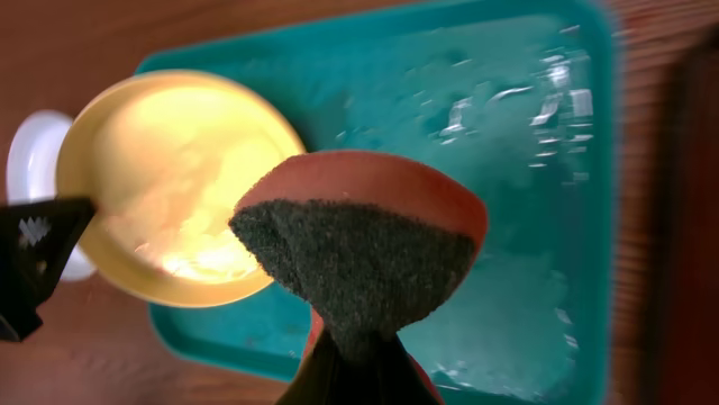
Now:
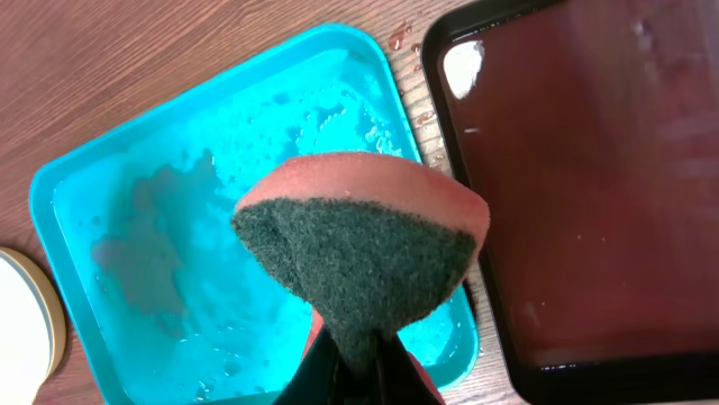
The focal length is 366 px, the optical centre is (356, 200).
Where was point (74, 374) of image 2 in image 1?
hidden
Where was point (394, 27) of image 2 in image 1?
[637, 9]
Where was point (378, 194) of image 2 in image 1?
moved
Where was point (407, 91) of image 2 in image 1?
[618, 91]
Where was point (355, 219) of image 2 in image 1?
moved
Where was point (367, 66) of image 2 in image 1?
[583, 48]
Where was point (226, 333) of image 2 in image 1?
hidden
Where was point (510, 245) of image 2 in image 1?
[684, 307]
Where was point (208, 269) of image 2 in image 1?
hidden
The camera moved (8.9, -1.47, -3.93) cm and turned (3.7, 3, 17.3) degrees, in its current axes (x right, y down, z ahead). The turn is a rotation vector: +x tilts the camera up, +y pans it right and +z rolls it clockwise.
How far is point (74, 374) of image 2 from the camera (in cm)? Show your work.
Same point in image 1: hidden, so can't triangulate
Depth ≈ 43.4 cm
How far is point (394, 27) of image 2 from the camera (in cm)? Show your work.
Same point in image 1: (637, 9)
Lens distortion: small
Without the rotation = (637, 9) rotated by (-3.7, -3, -17.3) degrees = (538, -23)
Shift in x = 538 - 394 = 144 px
Pixels from centre = 538 - 356 = 182 px
Depth = (focal length · move right - pixels from centre · move ahead) / shift = (366 · 8.9 - 182 · (-3.93)) / 144 = (3257.4 - (-715.26)) / 144 = 3972.66 / 144 = 27.6 cm
